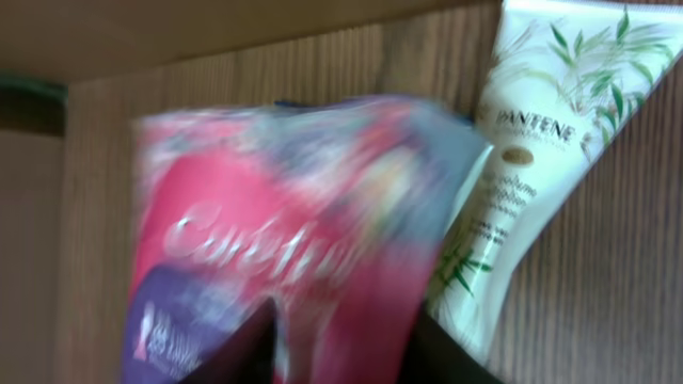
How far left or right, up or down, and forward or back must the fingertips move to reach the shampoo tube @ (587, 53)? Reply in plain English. 114 millimetres right, 63 millimetres up and 99 millimetres forward, gripper frame.
